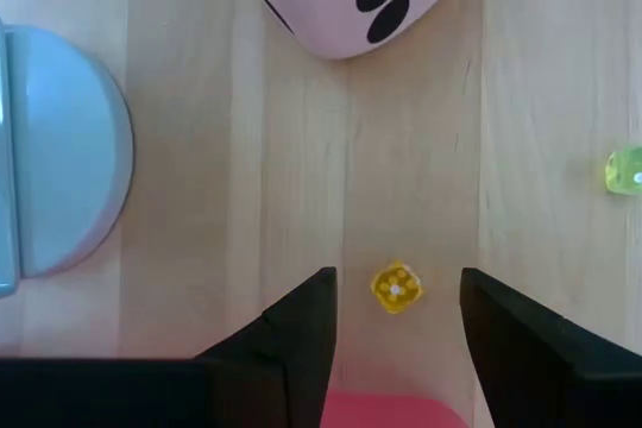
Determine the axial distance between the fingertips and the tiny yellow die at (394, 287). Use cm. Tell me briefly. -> Looks like 1.7 centimeters.
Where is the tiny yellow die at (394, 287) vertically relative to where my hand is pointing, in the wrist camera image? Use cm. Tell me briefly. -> Looks like 1.0 centimeters down.
